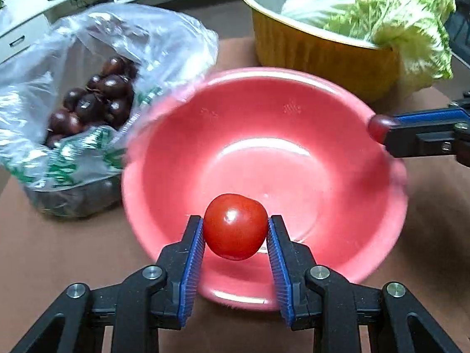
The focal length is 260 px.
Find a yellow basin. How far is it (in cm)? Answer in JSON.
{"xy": [309, 45], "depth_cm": 22.4}
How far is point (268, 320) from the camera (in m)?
0.151
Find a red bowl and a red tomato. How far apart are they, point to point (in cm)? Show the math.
Red bowl: at (284, 141), depth ~ 24.0 cm
Red tomato: at (236, 226), depth ~ 10.7 cm
Difference across the image ~ 6.5 cm
Depth difference = 24.0 - 10.7 = 13.3 cm
Total distance = sqrt(difference across the image**2 + depth difference**2) = sqrt(6.5**2 + 13.3**2) = 14.8 cm
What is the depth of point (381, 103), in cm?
28.5
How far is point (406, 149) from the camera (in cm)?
12.2
